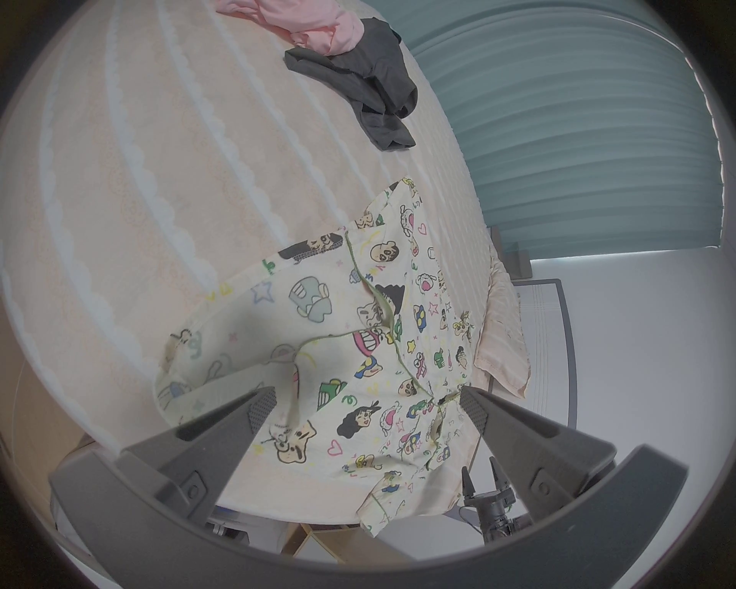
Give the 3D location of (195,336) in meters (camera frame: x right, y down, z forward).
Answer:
(-0.122, 0.030, 0.112)

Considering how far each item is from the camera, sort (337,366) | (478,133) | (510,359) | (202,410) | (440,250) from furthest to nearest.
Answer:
(478,133)
(510,359)
(440,250)
(337,366)
(202,410)

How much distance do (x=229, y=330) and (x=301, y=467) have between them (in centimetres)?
15.8

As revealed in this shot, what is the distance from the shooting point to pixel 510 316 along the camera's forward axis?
86.5cm

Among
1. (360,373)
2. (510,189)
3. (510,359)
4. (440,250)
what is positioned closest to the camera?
(360,373)

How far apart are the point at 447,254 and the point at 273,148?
0.43 meters

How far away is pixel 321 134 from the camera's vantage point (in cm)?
20.5

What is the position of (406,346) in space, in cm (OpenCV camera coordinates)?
(6.1, 8.1, 30.0)

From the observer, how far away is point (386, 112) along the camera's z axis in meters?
0.30

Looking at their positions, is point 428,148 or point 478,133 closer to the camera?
point 428,148

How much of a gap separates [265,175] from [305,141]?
7.6 cm

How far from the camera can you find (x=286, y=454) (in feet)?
0.49

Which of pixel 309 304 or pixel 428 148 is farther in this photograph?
pixel 428 148

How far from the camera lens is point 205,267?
0.12 metres

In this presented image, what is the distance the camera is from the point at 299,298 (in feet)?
0.59

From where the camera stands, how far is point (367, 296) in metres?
0.24

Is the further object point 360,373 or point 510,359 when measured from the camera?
point 510,359

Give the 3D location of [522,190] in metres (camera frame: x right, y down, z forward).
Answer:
(1.087, -0.731, 1.063)

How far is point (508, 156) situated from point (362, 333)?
152.1cm

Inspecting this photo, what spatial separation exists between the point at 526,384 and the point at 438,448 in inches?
27.63

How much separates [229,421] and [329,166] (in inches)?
10.00

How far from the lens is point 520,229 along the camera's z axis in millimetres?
1302

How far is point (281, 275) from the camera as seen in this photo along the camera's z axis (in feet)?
0.56
